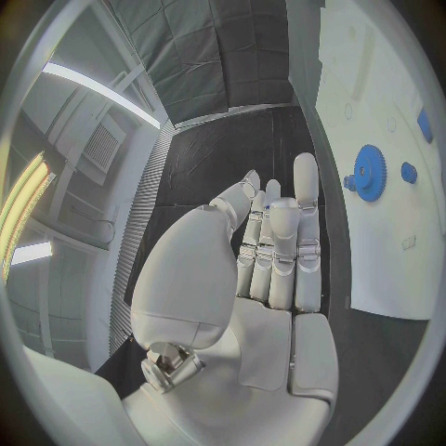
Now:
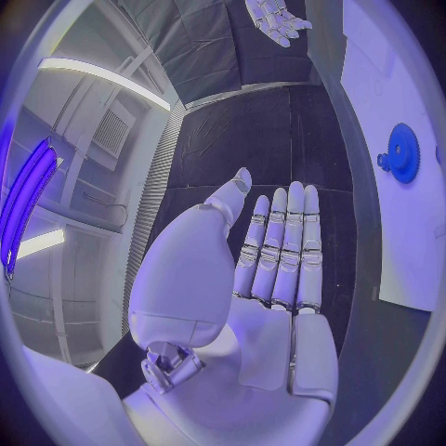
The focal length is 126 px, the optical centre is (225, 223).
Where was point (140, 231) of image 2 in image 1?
[127, 249]
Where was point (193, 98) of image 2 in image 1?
[183, 118]
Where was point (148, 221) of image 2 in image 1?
[135, 239]
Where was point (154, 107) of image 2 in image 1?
[144, 124]
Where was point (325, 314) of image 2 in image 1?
hidden
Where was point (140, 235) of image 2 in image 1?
[127, 253]
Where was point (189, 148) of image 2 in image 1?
[177, 167]
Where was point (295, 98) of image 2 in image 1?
[278, 119]
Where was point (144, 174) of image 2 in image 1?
[132, 191]
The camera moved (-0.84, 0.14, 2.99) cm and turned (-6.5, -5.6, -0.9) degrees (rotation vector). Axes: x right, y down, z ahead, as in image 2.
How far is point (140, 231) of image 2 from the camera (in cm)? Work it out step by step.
In image 1: (127, 249)
Lens distortion: too large to triangulate
Depth by eye ≈ 113.3 cm
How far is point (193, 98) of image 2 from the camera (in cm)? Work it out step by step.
In image 1: (183, 118)
Lens distortion: too large to triangulate
Depth by eye ≈ 104.8 cm
